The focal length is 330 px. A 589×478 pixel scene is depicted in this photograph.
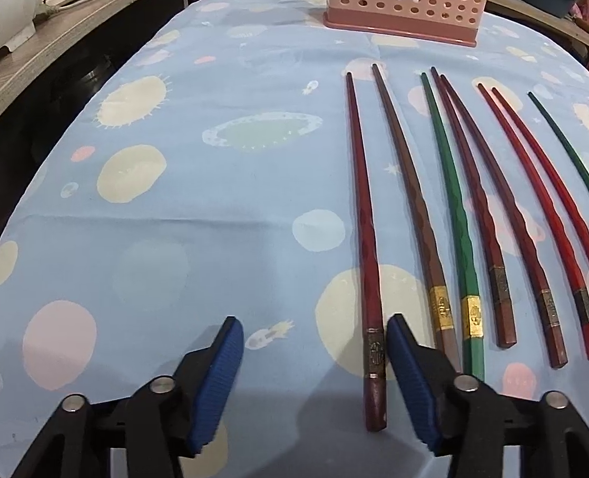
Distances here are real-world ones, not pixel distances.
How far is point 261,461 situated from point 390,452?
0.155ft

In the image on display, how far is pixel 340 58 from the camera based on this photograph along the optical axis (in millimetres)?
247

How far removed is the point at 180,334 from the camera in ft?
0.41

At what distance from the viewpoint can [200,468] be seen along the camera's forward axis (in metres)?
0.09

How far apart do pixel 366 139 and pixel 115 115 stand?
0.19 meters

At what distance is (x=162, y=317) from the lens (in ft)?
0.42

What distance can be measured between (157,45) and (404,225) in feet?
1.06

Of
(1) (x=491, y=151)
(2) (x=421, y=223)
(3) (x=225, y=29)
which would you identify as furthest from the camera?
(3) (x=225, y=29)

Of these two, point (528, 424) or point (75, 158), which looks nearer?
point (528, 424)

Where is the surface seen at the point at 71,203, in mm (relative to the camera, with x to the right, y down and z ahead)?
(-138, -21, 165)

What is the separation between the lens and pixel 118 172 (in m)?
0.18

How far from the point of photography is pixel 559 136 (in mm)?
196

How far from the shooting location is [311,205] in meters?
0.16

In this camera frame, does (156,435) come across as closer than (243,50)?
Yes

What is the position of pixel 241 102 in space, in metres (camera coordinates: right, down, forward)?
(-0.038, -0.095, 0.210)

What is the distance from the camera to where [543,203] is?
15.7 centimetres

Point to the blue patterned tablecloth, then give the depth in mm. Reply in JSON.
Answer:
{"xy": [185, 210], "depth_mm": 159}

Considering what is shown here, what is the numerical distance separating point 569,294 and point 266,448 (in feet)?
0.55
